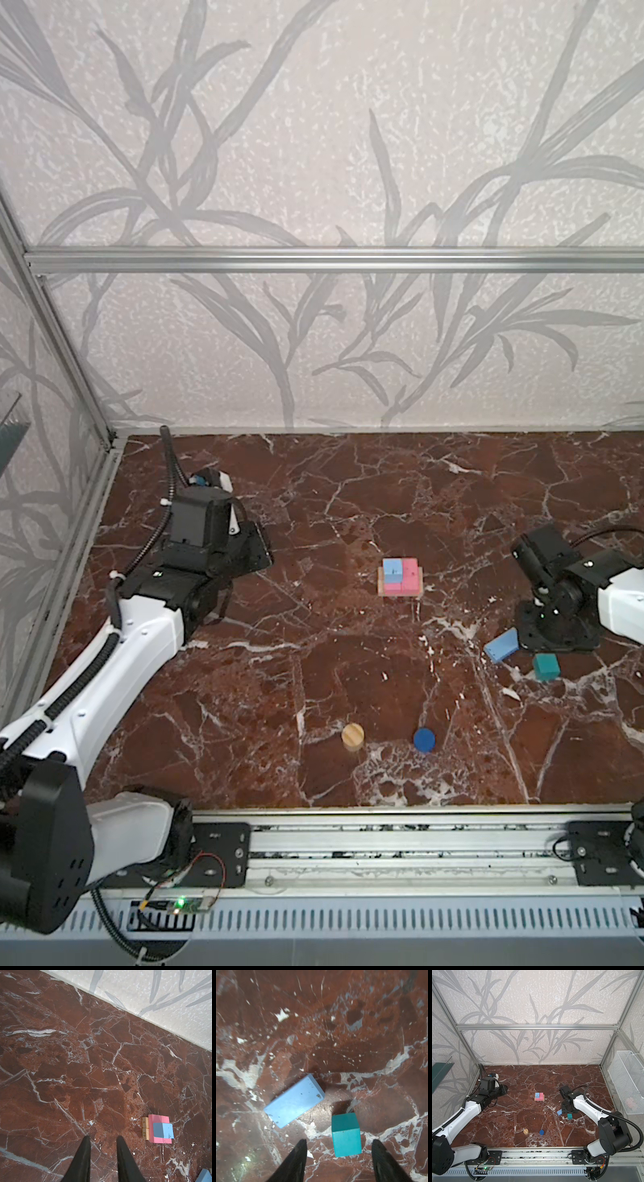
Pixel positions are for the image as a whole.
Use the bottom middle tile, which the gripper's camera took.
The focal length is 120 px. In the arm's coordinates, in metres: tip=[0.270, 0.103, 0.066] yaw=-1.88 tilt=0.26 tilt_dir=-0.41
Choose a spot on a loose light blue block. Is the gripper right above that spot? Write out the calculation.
Loose light blue block: pixel (294, 1100)
Going straight down, the gripper lands at: (335, 1109)
Offset right in the image ≈ -0.044 m
Offset up in the image ≈ 0.020 m
Image right, in the arm's axes = (cos(yaw), sin(yaw)) = (cos(-1.88), sin(-1.88)) = (-0.304, -0.953)
Image up, in the arm's axes = (-sin(yaw), cos(yaw)) = (0.953, -0.304)
Move = offset right · image right + offset up · image up = -0.044 · (-0.304, -0.953) + 0.020 · (0.953, -0.304) = (0.032, 0.036) m
Target = tip + move = (0.270, 0.103) + (0.032, 0.036) = (0.302, 0.139) m
Length of the move = √(0.032² + 0.036²) = 0.048 m
Lined up (within 0.02 m)? 0.048 ≥ 0.02, so no
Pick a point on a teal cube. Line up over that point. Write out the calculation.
Teal cube: pixel (346, 1134)
Going straight down, the gripper lands at: (335, 1109)
Offset right in the image ≈ 0.010 m
Offset up in the image ≈ -0.012 m
Image right, in the arm's axes = (cos(yaw), sin(yaw)) = (cos(-1.88), sin(-1.88)) = (-0.304, -0.953)
Image up, in the arm's axes = (-sin(yaw), cos(yaw)) = (0.953, -0.304)
Move = offset right · image right + offset up · image up = 0.010 · (-0.304, -0.953) + (-0.012) · (0.953, -0.304) = (-0.014, -0.006) m
Target = tip + move = (0.270, 0.103) + (-0.014, -0.006) = (0.256, 0.097) m
Length of the move = √((-0.014)² + (-0.006)²) = 0.015 m
Lined up to begin with (within 0.02 m)? 0.015 < 0.02, so yes
